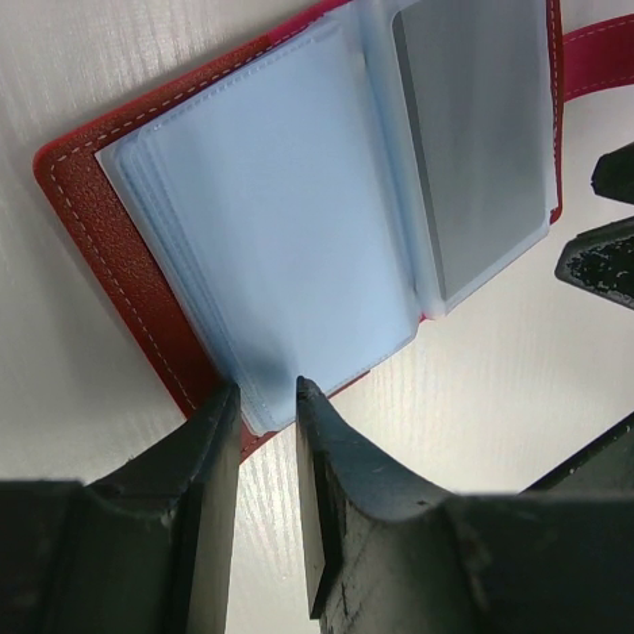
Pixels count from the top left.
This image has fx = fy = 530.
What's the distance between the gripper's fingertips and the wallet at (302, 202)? 0.053 m.
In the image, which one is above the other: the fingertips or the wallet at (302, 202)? The wallet at (302, 202).
